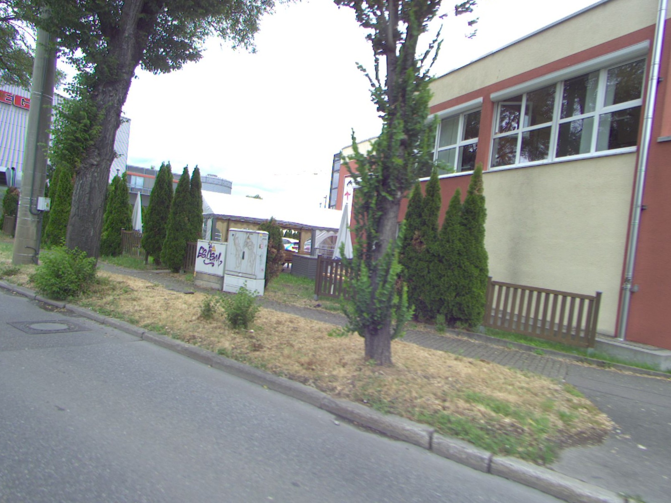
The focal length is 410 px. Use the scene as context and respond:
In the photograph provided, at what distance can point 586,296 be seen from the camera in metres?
8.52

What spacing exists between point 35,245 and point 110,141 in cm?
438

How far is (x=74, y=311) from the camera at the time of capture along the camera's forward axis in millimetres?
7200

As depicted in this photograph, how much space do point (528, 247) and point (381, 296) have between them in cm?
668

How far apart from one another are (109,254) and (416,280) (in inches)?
486

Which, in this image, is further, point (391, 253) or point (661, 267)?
point (661, 267)

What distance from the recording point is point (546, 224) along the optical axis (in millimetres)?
9477

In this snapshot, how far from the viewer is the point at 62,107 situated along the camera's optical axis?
26.8 feet

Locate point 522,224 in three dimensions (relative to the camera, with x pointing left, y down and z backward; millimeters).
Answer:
(-4563, -645, -10037)

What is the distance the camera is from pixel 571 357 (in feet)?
22.9

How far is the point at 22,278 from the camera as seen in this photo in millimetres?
9296

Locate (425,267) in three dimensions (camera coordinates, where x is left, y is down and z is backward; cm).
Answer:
(-185, 32, -843)

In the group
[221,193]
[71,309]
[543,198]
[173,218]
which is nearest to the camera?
[71,309]

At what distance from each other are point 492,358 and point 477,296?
66.3 inches

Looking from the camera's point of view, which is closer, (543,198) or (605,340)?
(605,340)

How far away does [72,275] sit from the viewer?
7.70m

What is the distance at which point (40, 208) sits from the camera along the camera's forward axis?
10.8m

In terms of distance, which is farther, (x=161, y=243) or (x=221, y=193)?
(x=221, y=193)

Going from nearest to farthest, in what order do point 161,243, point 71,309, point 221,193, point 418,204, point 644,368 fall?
point 644,368 → point 71,309 → point 418,204 → point 161,243 → point 221,193

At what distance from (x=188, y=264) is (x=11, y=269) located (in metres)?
4.55

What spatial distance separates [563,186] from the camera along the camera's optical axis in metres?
9.20

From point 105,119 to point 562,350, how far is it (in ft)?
32.4

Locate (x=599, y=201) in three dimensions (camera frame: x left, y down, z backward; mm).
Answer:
(-5445, -985, -8479)
